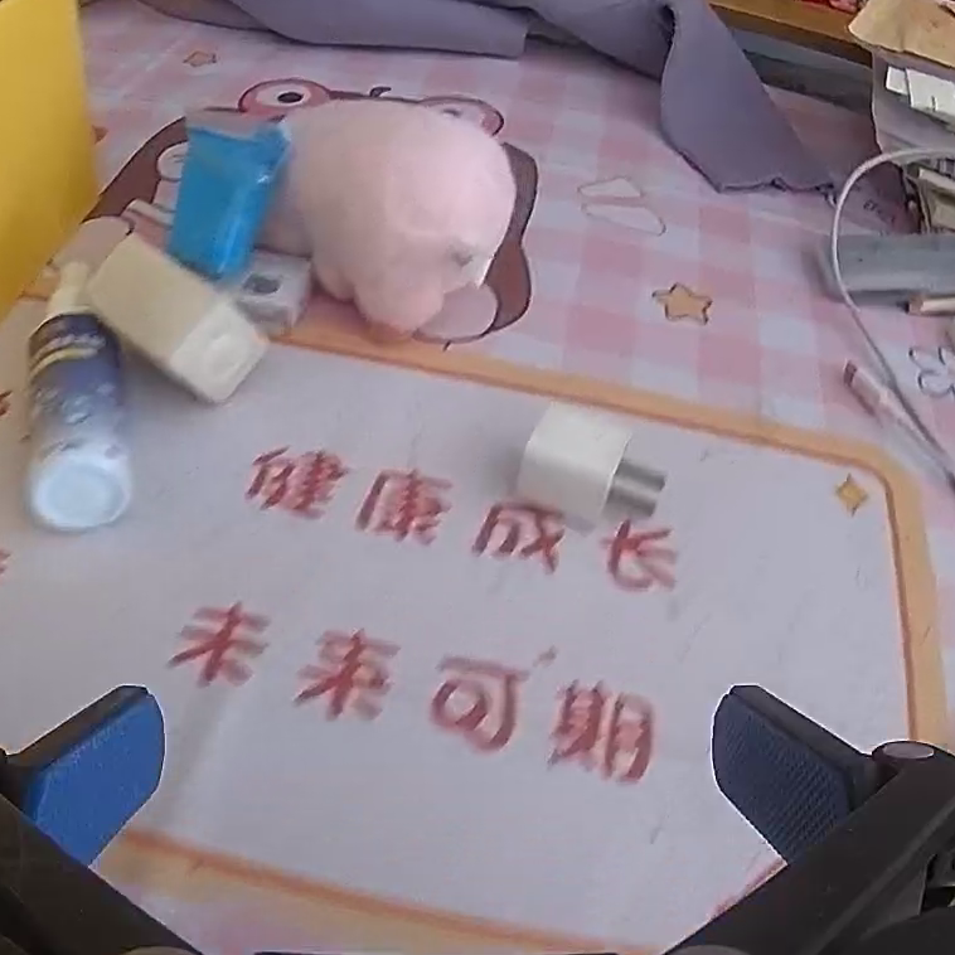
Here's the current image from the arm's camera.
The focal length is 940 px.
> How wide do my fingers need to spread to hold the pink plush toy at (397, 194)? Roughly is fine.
81 mm
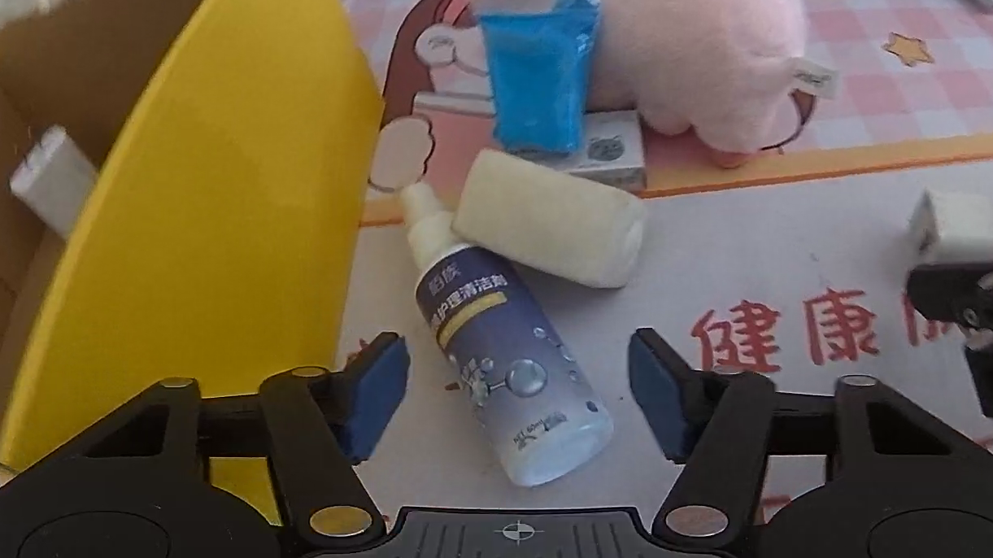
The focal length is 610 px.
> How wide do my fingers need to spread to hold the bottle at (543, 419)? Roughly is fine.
31 mm
